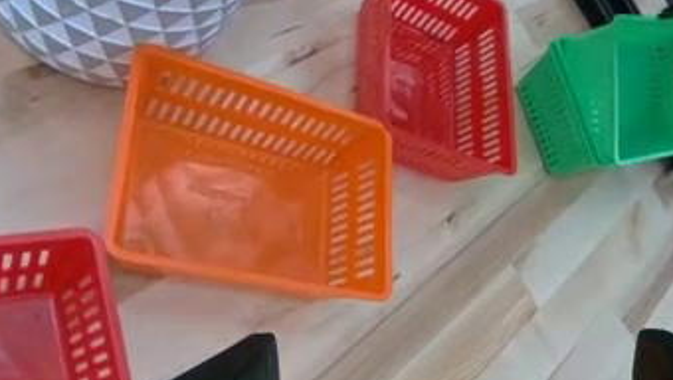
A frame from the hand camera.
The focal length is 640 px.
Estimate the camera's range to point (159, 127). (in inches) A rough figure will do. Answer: 15
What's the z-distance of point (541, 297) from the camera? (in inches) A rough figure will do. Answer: 20
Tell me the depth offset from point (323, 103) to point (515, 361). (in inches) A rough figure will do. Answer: 3
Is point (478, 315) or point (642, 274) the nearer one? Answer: point (478, 315)
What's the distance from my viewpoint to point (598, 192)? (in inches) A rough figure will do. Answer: 23
